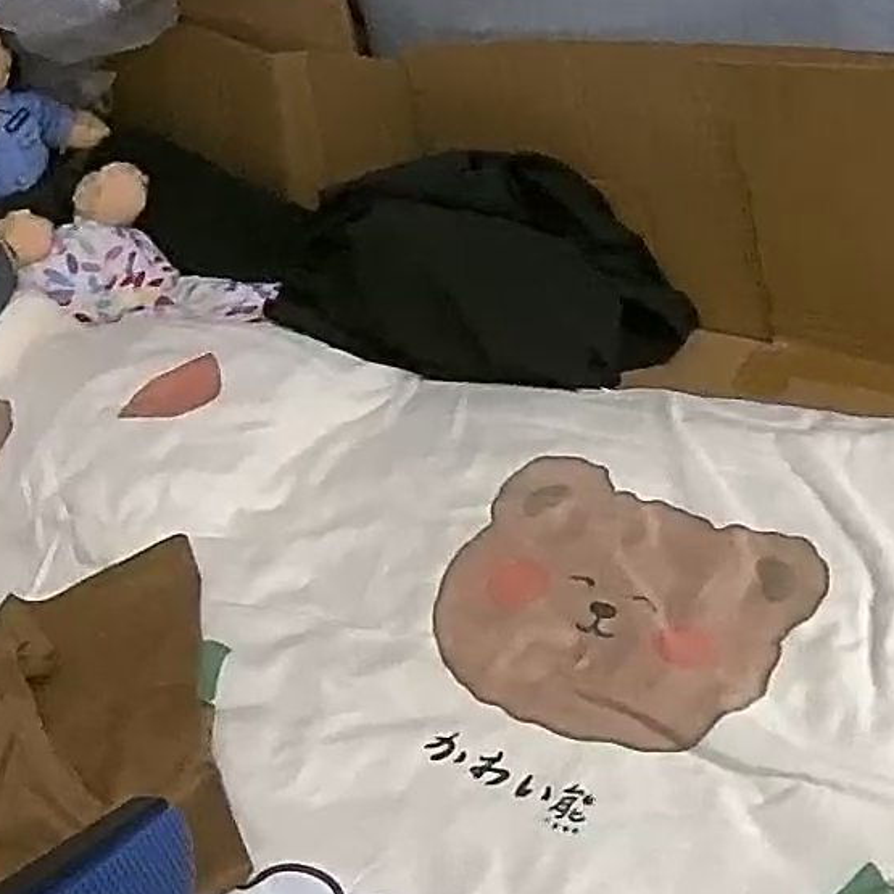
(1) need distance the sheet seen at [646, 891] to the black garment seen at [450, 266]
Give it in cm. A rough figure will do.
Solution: 48 cm or so.
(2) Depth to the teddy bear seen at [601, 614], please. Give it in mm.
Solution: The depth is 658 mm.
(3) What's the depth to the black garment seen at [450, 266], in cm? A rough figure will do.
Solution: About 83 cm from the camera.
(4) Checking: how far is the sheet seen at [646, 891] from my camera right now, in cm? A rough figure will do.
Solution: Somewhere near 52 cm.
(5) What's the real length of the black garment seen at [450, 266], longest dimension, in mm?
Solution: I'd say 283 mm.
